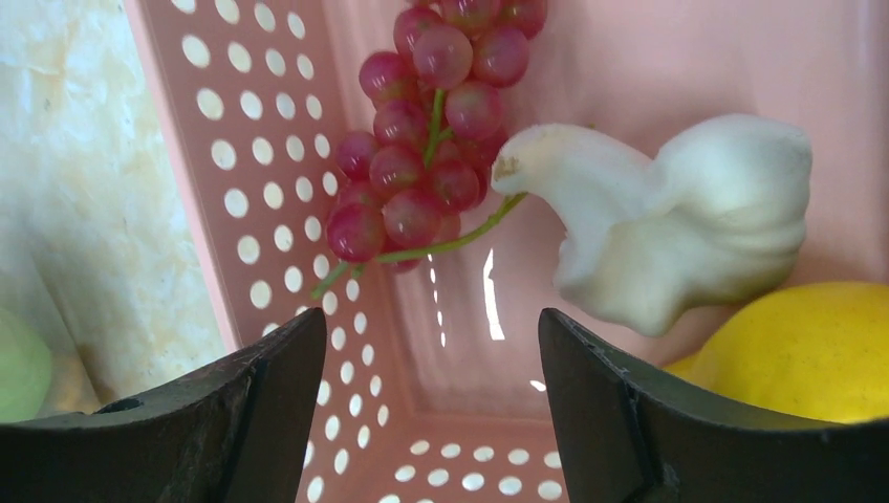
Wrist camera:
Prompt: left or right for the pink basket at pixel (225, 157)
Response: left

Prompt: If the end effector travels 5.8 centimeters straight along where it's pointed, does it stop short of the pink basket at pixel (225, 157)? Reply YES or NO.
Response: NO

Prompt: Which side of the fingers is the yellow fruit at pixel (807, 362) on, and how far over?
Response: 8.9 centimeters to the right

Prompt: How far off is the yellow fruit at pixel (807, 362) from whoever took this picture?
Response: roughly 10.6 centimeters

